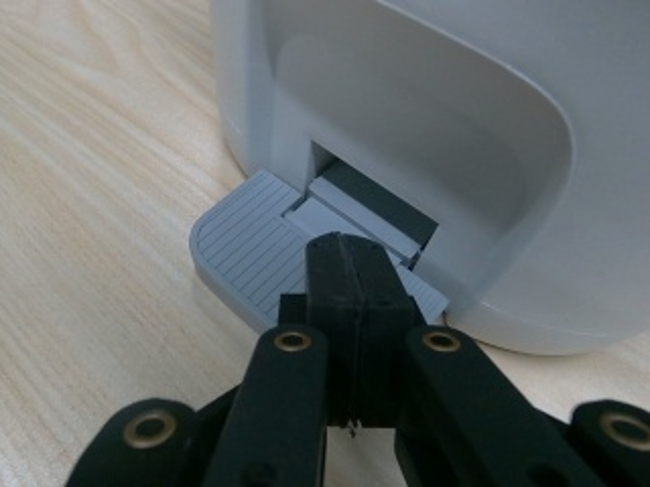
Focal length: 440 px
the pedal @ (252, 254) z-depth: 121 mm.
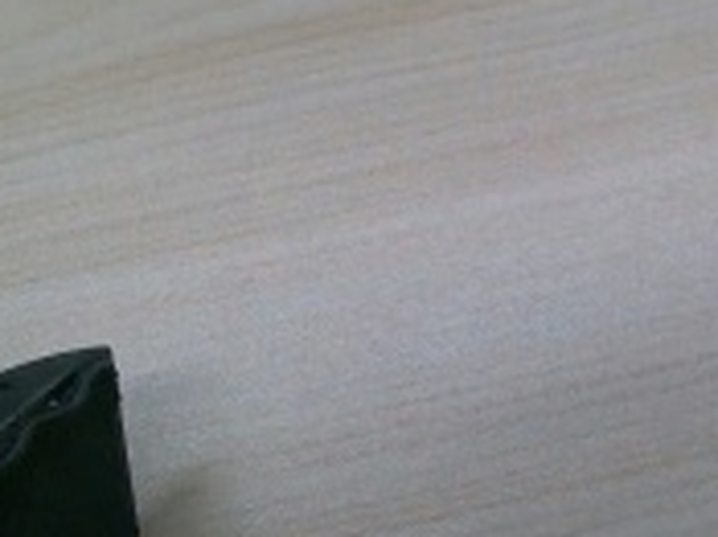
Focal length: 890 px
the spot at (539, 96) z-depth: 124 mm.
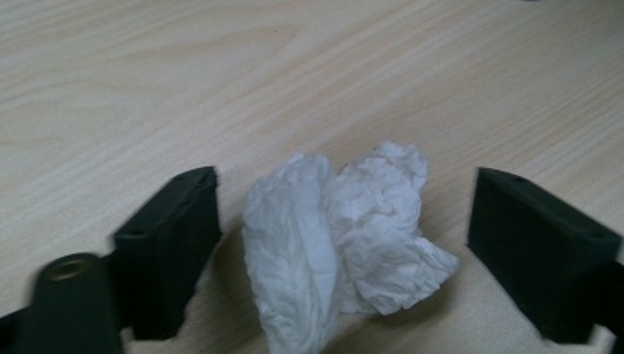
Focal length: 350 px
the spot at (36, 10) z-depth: 144 mm.
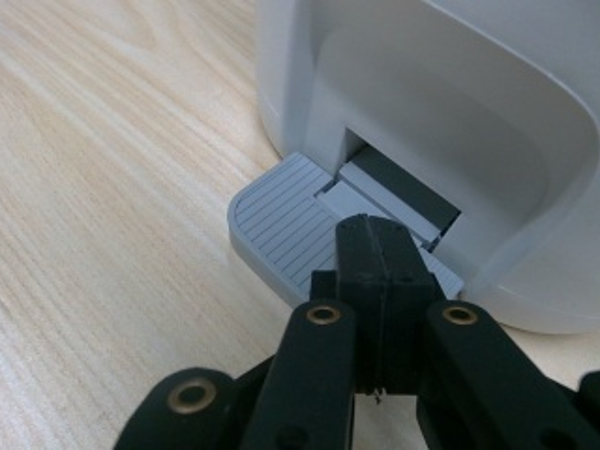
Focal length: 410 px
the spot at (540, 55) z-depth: 64 mm.
